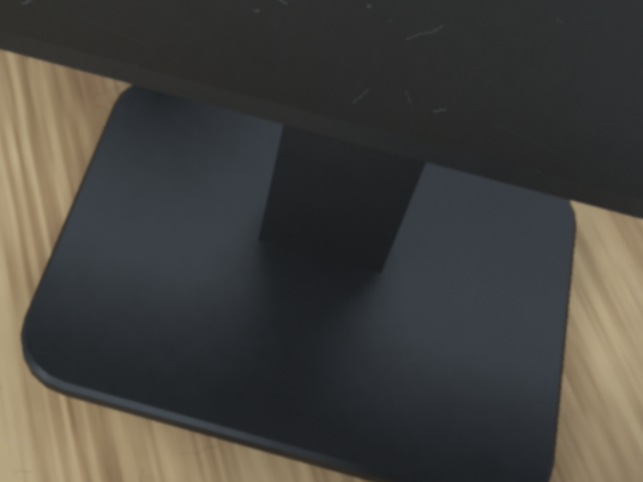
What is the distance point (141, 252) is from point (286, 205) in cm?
6.6

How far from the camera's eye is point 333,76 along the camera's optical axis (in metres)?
0.384

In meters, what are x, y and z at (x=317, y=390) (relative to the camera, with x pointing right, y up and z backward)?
(-0.002, -0.060, -0.456)

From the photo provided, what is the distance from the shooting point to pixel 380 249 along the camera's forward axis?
0.478 m

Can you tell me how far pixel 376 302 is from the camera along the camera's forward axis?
0.483 metres

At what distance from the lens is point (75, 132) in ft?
1.700

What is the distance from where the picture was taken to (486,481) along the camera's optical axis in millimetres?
447

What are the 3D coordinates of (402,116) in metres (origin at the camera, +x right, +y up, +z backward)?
(0.028, 0.043, -0.393)

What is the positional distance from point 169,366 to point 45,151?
12.7 centimetres

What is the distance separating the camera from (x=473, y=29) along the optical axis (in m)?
0.355

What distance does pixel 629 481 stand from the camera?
46.9 cm

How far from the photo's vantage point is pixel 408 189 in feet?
1.449

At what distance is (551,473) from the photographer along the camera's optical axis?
45.6 cm

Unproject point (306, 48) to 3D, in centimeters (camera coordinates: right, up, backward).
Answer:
(-0.5, 6.4, -37.6)
